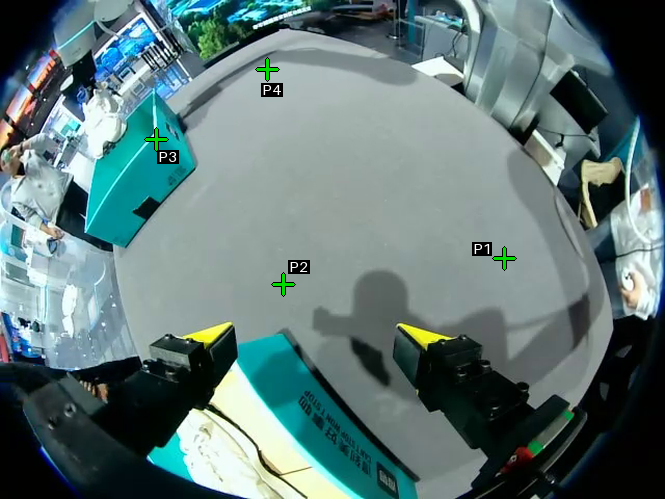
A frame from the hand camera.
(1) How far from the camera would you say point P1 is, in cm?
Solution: 26.5
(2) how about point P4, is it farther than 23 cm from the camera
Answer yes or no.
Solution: yes
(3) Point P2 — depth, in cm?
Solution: 31.2
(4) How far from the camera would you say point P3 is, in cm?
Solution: 28.6
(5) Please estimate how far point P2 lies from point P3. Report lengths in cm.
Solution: 36.8
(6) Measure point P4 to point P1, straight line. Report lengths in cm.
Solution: 76.7
